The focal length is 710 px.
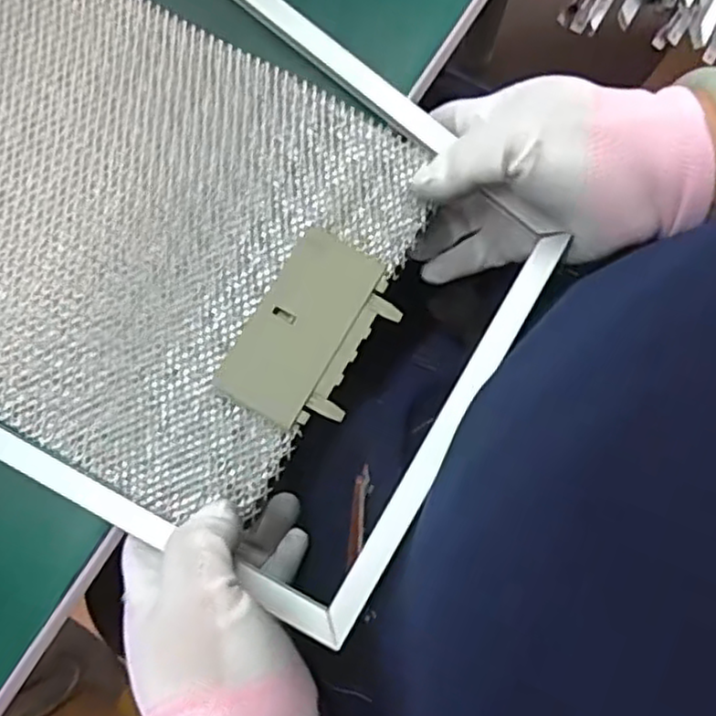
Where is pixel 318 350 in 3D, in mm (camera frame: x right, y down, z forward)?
(-18, -3, 313)

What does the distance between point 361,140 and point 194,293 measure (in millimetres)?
106

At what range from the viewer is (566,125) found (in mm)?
275

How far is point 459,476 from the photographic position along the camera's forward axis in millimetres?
275

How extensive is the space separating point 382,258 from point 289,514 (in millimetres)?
125

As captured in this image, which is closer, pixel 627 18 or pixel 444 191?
pixel 444 191

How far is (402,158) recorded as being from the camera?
1.082 ft

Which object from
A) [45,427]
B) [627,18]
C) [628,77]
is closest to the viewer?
[45,427]

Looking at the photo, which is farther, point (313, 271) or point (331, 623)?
point (313, 271)

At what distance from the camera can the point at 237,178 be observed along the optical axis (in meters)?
0.331

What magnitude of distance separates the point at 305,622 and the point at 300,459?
0.081 metres

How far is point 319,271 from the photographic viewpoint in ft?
1.040

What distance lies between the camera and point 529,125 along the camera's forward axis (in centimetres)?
28.0

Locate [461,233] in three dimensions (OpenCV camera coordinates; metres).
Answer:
(0.053, -0.064, 0.363)

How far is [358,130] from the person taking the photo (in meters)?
0.331

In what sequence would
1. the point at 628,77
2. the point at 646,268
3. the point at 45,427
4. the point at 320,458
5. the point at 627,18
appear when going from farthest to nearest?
the point at 628,77 → the point at 627,18 → the point at 320,458 → the point at 45,427 → the point at 646,268

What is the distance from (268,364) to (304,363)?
0.053ft

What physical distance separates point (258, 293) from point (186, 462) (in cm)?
8.2

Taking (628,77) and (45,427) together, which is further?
(628,77)

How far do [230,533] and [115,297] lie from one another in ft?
0.403

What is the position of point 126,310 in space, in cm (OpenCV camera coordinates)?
(-10.5, -2.1, 32.1)

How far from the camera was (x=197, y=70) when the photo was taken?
335mm

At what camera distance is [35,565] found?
1.691 feet
